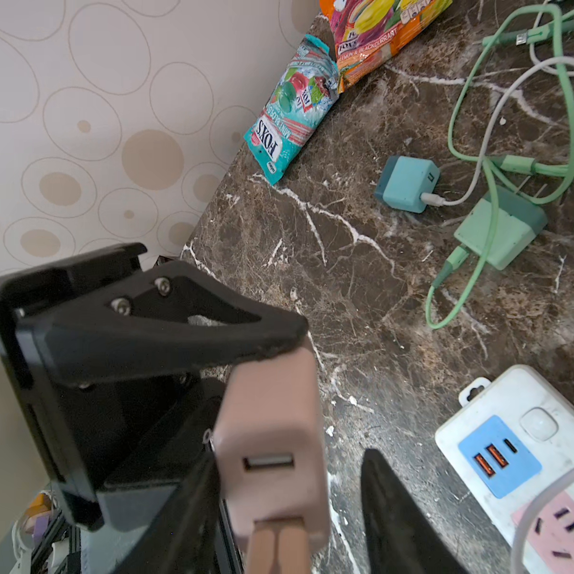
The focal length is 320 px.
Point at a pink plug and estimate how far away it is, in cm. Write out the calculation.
Location: (280, 546)
Edge pixels: (248, 546), (308, 546)
Span in pixels = 308 - 248 = 60 px
True span ≈ 1.4 cm
Distance from the camera = focal length × true span / span in pixels = 320 × 1.4 / 60 = 7.5 cm
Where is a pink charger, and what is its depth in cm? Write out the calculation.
Location: (273, 413)
Edge pixels: (215, 451), (325, 443)
Span in pixels = √((325 - 215)² + (451 - 443)²) = 110 px
True span ≈ 2.5 cm
Distance from the camera = focal length × true span / span in pixels = 320 × 2.5 / 110 = 7.3 cm
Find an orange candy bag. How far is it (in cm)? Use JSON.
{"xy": [381, 30], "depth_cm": 34.6}
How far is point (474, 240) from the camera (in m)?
0.242
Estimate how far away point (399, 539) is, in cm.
6.2
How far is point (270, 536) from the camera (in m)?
0.076
